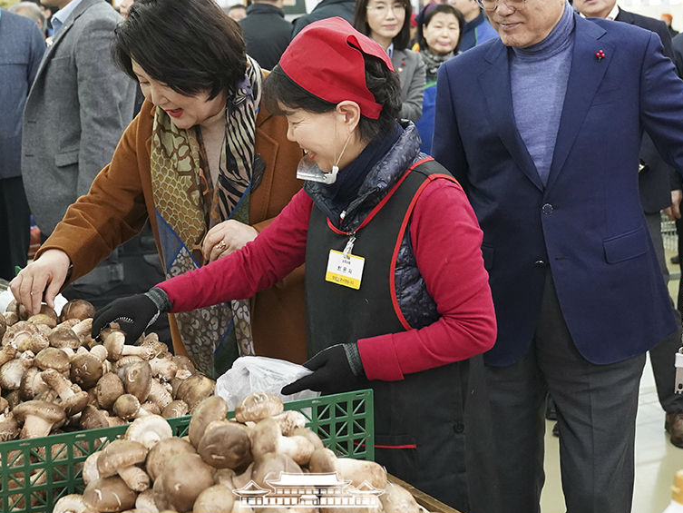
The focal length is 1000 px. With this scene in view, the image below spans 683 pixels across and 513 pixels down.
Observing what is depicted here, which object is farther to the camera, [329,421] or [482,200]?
[482,200]

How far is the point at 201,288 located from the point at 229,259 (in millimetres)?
82

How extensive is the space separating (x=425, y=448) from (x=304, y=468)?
0.54 m

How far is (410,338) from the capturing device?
1.72 meters

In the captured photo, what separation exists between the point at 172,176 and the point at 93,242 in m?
0.26

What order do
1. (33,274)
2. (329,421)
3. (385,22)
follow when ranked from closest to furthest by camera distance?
1. (329,421)
2. (33,274)
3. (385,22)

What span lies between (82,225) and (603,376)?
123 centimetres

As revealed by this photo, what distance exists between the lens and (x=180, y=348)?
239 centimetres

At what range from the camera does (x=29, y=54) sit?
4.84 metres

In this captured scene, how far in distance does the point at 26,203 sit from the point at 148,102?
3027mm

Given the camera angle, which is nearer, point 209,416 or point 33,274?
point 209,416

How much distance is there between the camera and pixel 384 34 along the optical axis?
487cm

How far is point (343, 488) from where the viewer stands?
4.10 feet

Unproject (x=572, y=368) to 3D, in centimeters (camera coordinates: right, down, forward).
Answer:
(51, 25, 225)

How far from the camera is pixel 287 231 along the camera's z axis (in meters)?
2.04

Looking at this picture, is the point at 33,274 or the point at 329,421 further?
the point at 33,274

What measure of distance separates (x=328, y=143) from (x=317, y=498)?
73cm

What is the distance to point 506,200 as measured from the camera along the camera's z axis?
2228mm

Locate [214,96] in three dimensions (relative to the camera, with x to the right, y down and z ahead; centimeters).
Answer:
(-27, -34, 212)

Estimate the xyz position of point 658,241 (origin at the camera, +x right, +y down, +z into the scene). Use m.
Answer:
(1.21, -0.06, 3.86)

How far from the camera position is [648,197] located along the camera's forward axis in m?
3.77

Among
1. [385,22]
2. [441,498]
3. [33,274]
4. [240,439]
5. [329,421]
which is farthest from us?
[385,22]

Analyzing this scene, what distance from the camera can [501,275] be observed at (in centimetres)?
226
